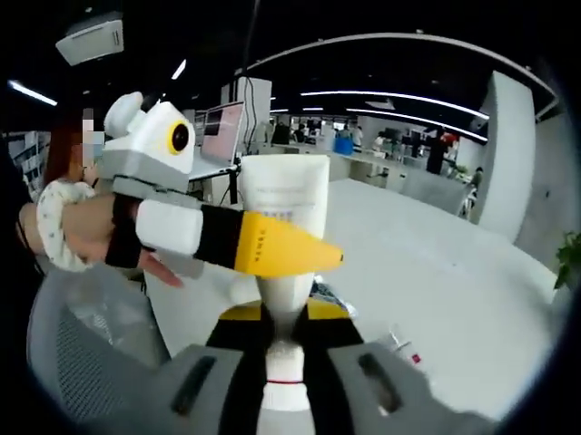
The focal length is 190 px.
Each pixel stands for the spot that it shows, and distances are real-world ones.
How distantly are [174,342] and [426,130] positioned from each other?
225.76 inches

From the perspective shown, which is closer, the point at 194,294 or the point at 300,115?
the point at 194,294

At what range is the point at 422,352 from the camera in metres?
0.18

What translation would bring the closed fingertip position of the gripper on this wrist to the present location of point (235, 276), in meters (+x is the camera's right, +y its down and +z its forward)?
(-0.107, 0.057, 0.206)

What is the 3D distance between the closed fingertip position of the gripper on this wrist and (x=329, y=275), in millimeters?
251

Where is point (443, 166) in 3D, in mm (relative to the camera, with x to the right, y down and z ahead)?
(3163, -1017, 2793)

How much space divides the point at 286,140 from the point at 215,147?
3.20 m

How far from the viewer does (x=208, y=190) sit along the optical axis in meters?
2.16

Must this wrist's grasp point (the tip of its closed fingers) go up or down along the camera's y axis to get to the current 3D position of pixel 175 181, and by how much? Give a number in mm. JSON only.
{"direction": "up", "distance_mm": 83}

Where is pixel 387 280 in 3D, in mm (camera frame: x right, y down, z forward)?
(208, 133, 342)

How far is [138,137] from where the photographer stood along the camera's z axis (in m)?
0.08

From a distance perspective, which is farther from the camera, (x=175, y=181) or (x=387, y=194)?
(x=387, y=194)

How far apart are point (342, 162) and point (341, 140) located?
36.4 cm

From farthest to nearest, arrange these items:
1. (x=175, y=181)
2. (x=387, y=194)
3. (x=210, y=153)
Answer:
(x=387, y=194) > (x=210, y=153) > (x=175, y=181)

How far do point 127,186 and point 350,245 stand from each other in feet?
1.54

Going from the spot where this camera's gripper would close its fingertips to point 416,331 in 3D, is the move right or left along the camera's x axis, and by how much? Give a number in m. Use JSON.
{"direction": "right", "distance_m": 0.202}

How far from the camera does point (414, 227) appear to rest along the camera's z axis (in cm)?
57.1

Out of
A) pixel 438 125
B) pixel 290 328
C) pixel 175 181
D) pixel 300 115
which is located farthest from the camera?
pixel 300 115

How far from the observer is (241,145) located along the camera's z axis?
13.582 ft

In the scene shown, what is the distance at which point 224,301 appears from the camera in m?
0.28

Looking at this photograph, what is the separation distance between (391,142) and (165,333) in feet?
18.25

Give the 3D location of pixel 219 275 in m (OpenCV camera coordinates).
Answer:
(-0.132, 0.114, 0.342)

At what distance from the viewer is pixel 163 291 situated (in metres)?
0.28

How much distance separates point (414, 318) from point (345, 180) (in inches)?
38.38

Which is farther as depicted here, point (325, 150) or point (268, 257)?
point (325, 150)

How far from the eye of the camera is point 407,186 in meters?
1.05

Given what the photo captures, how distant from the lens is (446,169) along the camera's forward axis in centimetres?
276.3
